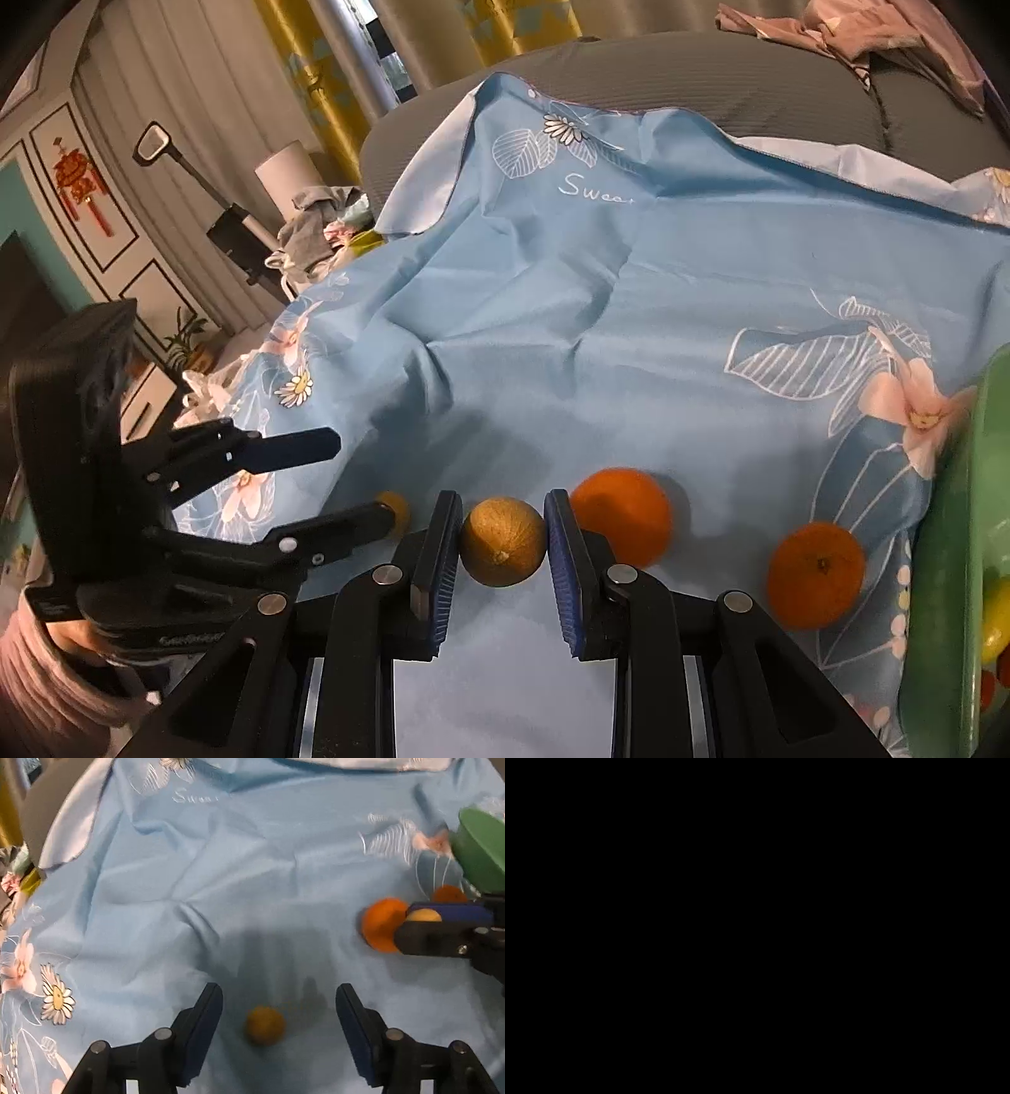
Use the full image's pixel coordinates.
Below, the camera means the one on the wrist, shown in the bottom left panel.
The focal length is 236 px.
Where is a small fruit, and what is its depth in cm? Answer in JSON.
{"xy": [264, 1026], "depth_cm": 13.6}
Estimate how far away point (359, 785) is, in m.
0.403
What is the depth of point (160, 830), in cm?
28.1
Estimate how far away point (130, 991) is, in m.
0.142
